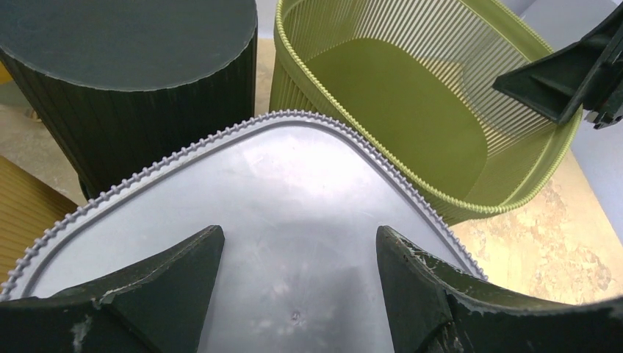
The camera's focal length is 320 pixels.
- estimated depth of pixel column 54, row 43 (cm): 20
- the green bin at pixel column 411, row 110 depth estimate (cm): 43
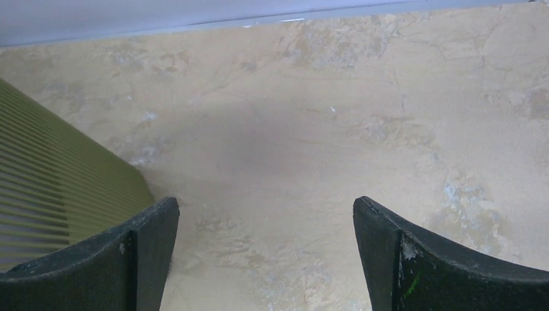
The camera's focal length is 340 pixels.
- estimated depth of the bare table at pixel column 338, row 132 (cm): 43
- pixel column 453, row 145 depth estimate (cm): 41
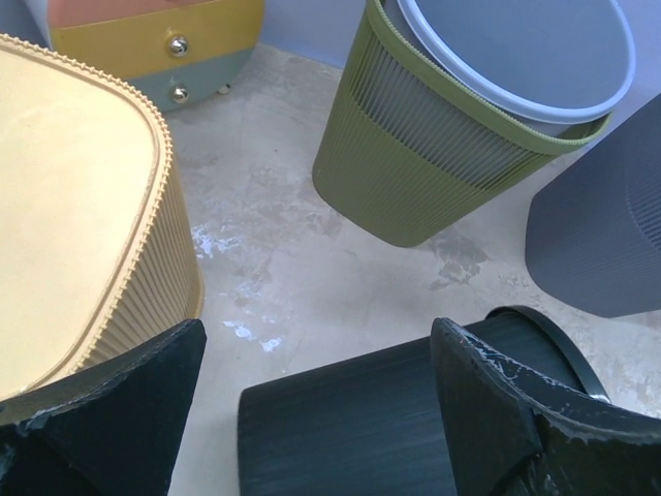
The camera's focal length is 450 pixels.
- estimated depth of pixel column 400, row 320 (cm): 59
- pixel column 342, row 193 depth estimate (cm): 58
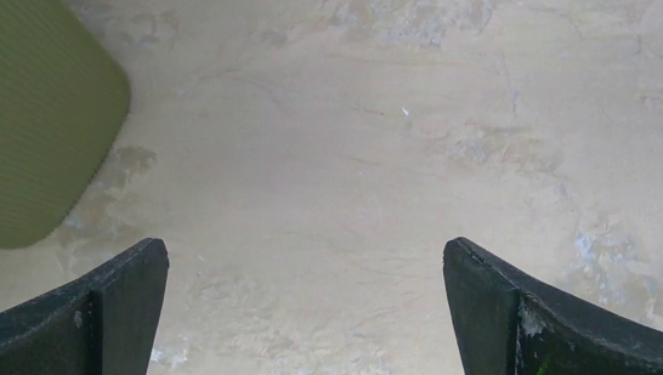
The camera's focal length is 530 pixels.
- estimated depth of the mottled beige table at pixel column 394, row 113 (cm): 44
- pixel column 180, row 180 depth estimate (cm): 44
